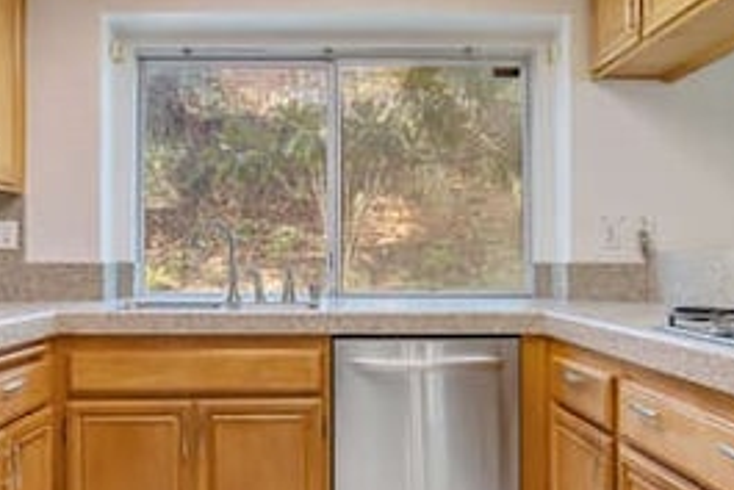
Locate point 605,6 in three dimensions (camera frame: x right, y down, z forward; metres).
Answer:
(0.81, -0.81, 3.13)

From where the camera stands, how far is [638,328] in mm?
2035

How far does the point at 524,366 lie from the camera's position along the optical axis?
2724mm

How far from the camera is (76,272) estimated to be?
320cm

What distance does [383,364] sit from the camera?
270cm

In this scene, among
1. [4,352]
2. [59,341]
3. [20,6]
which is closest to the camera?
[4,352]

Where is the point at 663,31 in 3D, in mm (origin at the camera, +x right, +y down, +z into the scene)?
(862, -622, 2681)

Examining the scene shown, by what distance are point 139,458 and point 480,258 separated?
1.53 m

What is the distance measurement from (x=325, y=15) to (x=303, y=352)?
50.9 inches

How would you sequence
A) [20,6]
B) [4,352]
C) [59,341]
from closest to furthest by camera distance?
[4,352] → [59,341] → [20,6]

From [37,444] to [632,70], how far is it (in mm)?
2289

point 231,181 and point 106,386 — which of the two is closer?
point 106,386

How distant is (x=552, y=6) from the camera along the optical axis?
3.30 meters

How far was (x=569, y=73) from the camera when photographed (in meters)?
3.31

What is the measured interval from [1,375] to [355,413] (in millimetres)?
1026

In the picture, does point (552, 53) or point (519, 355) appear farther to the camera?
point (552, 53)

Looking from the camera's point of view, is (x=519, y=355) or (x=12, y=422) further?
(x=519, y=355)

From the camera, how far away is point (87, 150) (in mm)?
3212

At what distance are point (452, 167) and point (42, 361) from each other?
174cm

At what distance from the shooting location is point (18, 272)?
3.18 metres

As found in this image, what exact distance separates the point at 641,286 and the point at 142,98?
200 cm

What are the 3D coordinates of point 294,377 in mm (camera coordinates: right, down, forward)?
(-219, 398, 2691)

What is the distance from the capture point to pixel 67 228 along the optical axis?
3199 mm
